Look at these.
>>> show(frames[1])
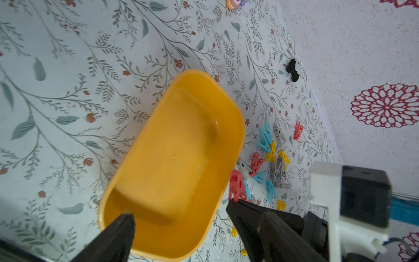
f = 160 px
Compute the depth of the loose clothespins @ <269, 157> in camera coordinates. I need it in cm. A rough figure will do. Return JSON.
{"answer_cm": 44}

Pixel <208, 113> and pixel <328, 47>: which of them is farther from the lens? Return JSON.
{"answer": "pixel <328, 47>"}

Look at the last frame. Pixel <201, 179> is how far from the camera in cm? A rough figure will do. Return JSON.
{"answer_cm": 31}

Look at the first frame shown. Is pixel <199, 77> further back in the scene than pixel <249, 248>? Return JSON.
{"answer": true}

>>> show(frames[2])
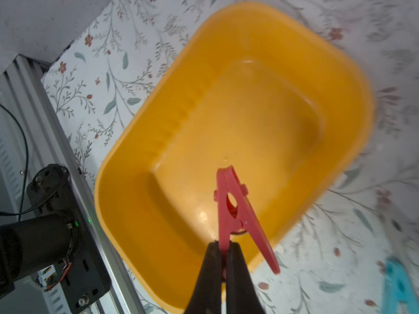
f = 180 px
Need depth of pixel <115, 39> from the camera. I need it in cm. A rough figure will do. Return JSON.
{"answer_cm": 28}

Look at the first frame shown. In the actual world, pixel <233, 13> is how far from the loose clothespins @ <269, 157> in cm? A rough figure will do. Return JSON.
{"answer_cm": 34}

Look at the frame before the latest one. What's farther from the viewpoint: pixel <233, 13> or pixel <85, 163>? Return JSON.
{"answer": "pixel <233, 13>"}

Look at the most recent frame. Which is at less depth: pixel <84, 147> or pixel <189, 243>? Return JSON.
{"answer": "pixel <189, 243>"}

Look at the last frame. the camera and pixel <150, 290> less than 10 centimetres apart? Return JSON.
{"answer": false}

